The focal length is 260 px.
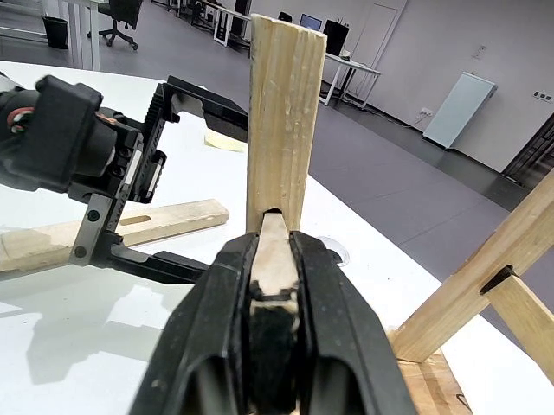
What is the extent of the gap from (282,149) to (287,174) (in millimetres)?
10

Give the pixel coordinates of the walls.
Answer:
(407, 52)

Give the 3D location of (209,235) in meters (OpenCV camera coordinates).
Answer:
(-0.080, 0.016, 0.317)

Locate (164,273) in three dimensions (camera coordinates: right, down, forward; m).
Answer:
(-0.066, 0.031, 0.157)

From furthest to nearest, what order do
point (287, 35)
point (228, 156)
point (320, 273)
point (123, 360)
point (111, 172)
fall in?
point (228, 156) > point (123, 360) > point (111, 172) > point (287, 35) > point (320, 273)

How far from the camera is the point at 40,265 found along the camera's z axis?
0.730ft

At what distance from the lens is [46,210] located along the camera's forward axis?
0.272m

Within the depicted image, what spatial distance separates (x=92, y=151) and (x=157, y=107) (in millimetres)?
70

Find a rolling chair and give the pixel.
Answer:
[122, 13]

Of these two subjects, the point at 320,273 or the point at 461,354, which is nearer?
the point at 320,273

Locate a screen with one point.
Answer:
(311, 21)

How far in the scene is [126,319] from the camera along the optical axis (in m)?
0.214

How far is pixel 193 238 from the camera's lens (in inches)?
12.06

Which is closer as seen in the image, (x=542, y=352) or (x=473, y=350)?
(x=542, y=352)

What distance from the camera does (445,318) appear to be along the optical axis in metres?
0.222

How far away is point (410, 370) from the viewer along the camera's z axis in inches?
9.91

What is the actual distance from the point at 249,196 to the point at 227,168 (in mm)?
360

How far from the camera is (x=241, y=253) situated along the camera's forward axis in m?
0.078

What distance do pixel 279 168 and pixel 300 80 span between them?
3.4 centimetres

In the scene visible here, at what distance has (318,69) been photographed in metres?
0.101
